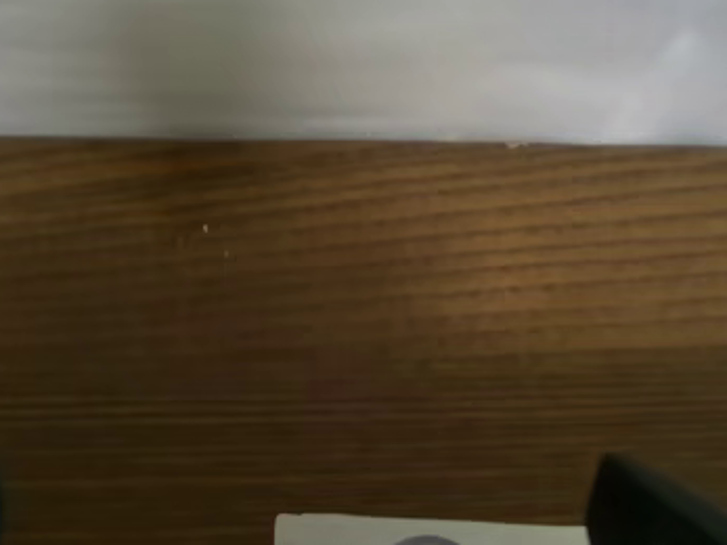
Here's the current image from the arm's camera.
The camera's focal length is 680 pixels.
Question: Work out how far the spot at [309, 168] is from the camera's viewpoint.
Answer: About 253 millimetres from the camera.

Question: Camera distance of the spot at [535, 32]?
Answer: Looks like 214 millimetres.

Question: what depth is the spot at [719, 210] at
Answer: 267 millimetres or so.

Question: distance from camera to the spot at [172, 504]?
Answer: Maybe 200 millimetres.

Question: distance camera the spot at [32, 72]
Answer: It's about 216 millimetres away.

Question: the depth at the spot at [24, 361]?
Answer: About 211 millimetres.

